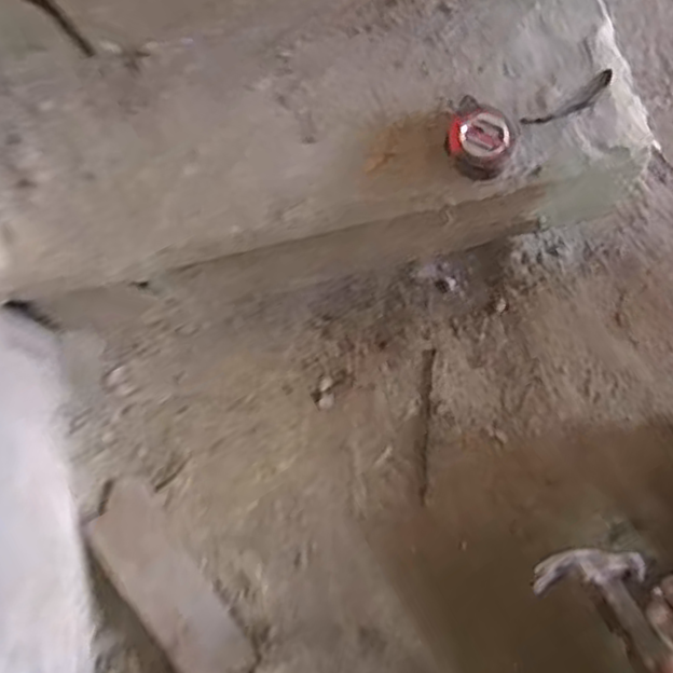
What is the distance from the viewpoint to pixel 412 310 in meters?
1.034

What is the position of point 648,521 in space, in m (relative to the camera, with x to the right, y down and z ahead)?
(0.392, 0.229, 0.959)

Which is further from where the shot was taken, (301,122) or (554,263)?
(554,263)

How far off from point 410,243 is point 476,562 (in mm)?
418

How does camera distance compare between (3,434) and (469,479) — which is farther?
(469,479)

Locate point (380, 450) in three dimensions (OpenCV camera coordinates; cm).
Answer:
(6.0, 14.2, 100.7)

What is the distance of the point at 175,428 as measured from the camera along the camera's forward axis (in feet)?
3.449

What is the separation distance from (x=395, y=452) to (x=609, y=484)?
0.275 m

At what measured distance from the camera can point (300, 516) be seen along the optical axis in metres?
1.014

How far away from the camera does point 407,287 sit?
104.3 cm

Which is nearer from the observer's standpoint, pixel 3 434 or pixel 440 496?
pixel 3 434

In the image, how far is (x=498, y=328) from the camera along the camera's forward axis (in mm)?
1020

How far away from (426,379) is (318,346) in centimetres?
15.1

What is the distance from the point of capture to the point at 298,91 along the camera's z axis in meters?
0.869

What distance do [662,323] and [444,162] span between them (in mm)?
396

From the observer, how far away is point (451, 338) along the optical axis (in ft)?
3.351

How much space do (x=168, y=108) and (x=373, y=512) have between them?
0.553 metres

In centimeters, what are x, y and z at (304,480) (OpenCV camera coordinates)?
(-3.5, 17.9, 102.0)

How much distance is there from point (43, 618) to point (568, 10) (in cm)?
90.0

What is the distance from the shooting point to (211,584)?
0.998 metres

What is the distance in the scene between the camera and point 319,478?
101.8 centimetres
